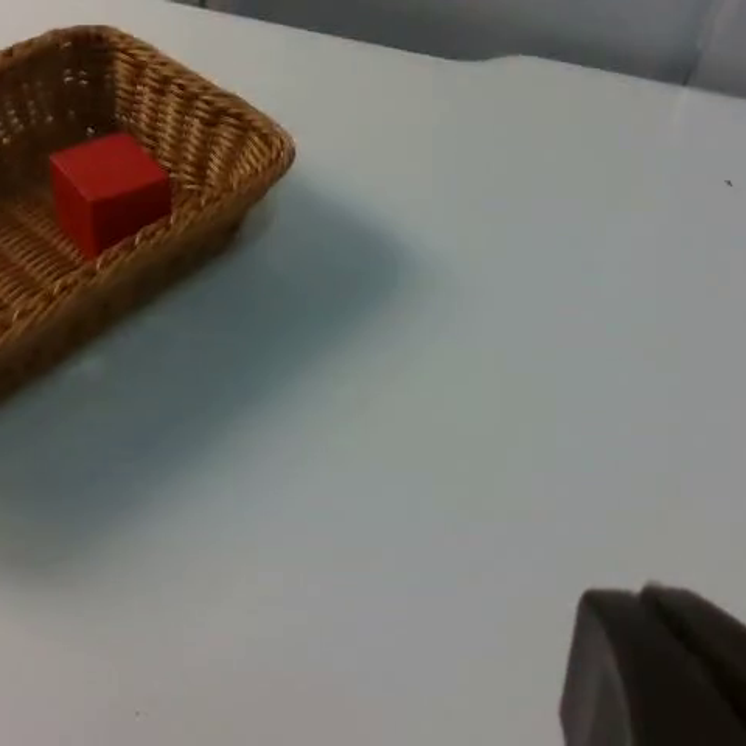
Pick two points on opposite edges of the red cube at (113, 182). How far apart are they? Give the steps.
Actual size ≈ 6.7 cm
Endpoints: (57, 215), (154, 159)
Apparent size = √((154 − 57)² + (215 − 159)²) = 112 px
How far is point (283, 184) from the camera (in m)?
0.62
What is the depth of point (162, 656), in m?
0.40
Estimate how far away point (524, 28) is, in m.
0.77
